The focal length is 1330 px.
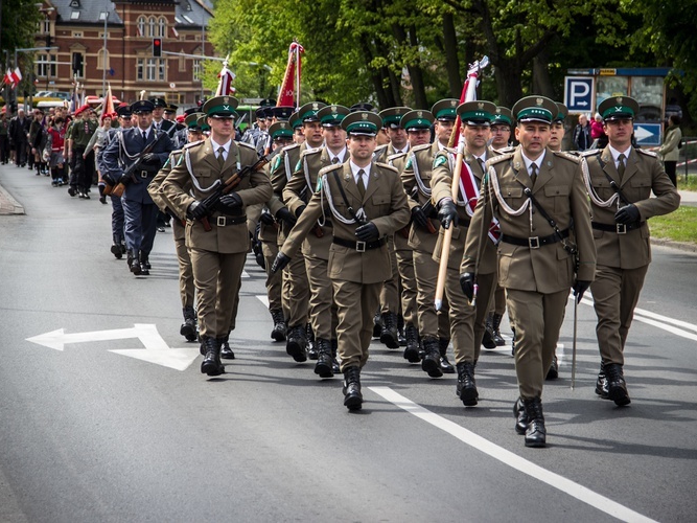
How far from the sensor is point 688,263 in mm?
19705

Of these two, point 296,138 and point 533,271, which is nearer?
point 533,271

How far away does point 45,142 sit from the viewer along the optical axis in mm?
43246

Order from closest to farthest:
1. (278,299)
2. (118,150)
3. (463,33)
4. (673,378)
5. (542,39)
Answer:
(673,378), (278,299), (118,150), (542,39), (463,33)

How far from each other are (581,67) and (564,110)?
37908 mm

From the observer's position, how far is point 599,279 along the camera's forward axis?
9729 millimetres

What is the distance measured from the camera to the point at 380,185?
9.73m

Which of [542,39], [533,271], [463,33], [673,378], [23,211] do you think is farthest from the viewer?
[463,33]

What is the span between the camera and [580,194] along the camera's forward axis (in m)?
8.44

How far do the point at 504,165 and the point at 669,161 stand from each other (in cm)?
2514

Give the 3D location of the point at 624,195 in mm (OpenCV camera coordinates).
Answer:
(2032, -489, 9791)

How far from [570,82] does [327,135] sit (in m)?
17.2

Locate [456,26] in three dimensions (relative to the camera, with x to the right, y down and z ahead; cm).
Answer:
(368, -802, 4546)

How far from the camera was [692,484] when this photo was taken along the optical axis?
7.15 metres

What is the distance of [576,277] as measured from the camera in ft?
27.7

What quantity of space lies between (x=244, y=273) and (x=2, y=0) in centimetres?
4845

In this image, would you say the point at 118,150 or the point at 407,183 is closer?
the point at 407,183

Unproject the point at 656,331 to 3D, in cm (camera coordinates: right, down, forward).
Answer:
(303, 68, 1306)

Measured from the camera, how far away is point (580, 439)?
823 centimetres

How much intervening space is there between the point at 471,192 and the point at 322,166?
157 centimetres

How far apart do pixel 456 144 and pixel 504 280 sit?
287cm

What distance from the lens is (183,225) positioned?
501 inches

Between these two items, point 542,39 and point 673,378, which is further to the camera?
point 542,39
